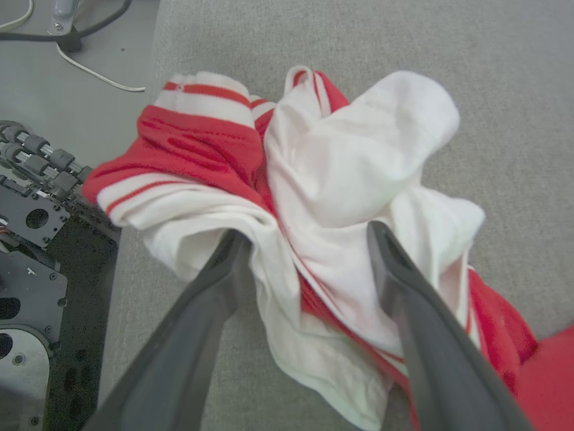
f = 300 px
Operator: Is the crumpled red-and-white jersey garment at column 355, row 150 nearer to the point the photo was taken from than the spot at column 262, row 45? (Y/N)
Robot: Y
Operator: Determine whether the spot at column 229, row 412 or the spot at column 199, row 46 is closer to the camera. Tell me briefly.
Robot: Should be the spot at column 229, row 412.
Operator: Does the gap between the lens and the spot at column 218, row 222 exceed 41 mm? (Y/N)
Robot: Y
Operator: depth of the spot at column 185, row 141
Tell me briefly.
Robot: 106 mm or so.
